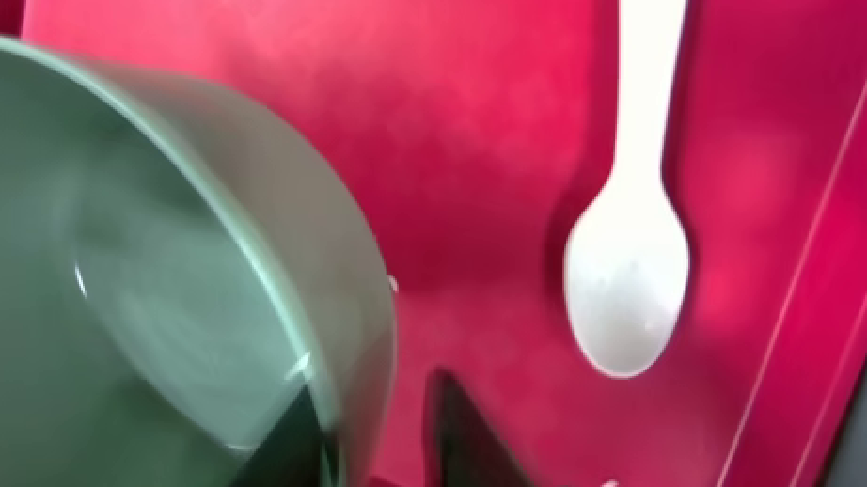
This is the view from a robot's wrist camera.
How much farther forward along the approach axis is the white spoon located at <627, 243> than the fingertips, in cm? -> 7.6 cm.
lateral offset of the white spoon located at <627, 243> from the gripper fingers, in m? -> 0.068 m right.
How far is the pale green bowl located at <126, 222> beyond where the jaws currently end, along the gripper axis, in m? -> 0.055 m.
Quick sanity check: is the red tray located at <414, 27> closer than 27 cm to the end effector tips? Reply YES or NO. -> YES.
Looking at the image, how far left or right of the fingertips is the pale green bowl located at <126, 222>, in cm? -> 6.1 cm left.
